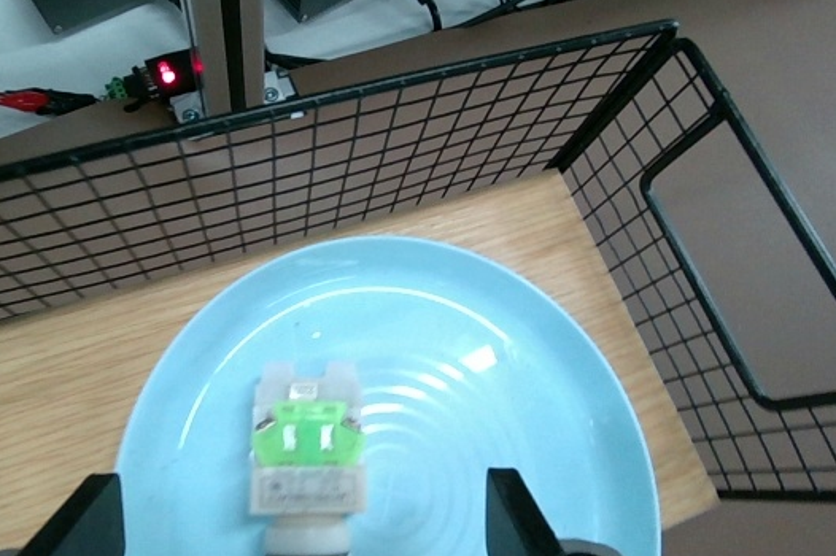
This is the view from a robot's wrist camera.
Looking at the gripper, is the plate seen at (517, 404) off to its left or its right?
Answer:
right
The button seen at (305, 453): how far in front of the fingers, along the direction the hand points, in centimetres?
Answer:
3.7 centimeters
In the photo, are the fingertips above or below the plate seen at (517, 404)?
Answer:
below
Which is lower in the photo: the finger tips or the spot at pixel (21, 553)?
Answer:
the spot at pixel (21, 553)
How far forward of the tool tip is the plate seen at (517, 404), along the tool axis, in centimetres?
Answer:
6.7 centimeters
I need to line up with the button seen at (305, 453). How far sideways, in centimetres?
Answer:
0.3 centimeters to the left
